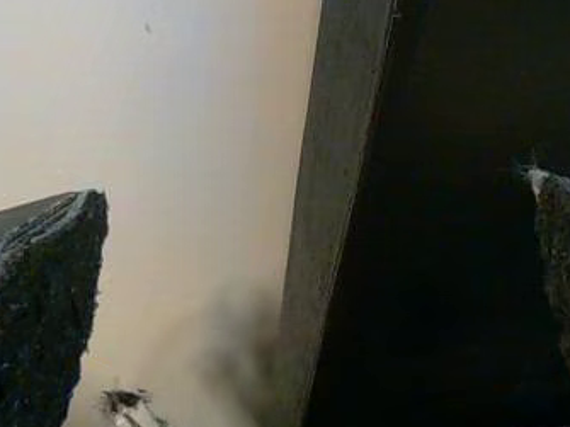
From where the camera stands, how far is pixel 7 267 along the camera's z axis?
0.076 meters

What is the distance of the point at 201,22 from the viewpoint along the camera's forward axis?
315mm

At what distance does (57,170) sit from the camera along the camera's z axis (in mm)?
352

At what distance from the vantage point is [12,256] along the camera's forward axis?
7.8 cm

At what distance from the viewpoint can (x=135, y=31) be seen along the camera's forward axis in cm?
30.9

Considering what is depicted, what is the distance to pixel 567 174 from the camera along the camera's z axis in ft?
0.645

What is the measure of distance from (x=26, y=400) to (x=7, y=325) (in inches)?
0.46

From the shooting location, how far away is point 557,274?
10.3 cm

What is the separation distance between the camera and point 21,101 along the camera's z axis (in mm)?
315

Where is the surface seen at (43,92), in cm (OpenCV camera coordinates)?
(-11.4, -5.7, 31.7)

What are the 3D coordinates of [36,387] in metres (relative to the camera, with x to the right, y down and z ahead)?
(-0.030, 0.021, 0.086)

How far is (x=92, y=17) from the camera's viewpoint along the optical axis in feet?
0.972

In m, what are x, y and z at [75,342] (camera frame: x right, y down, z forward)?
(-0.030, 0.018, 0.101)
